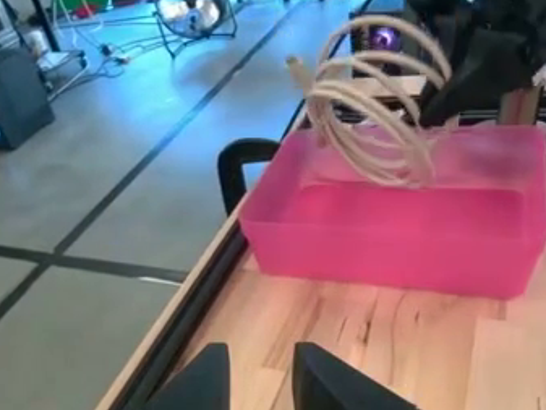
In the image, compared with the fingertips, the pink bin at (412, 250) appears higher.
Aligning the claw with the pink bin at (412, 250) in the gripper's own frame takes 15.1 centimetres to the right and 7.0 centimetres down.
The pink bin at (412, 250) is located 35.9 centimetres from the end effector's fingertips.
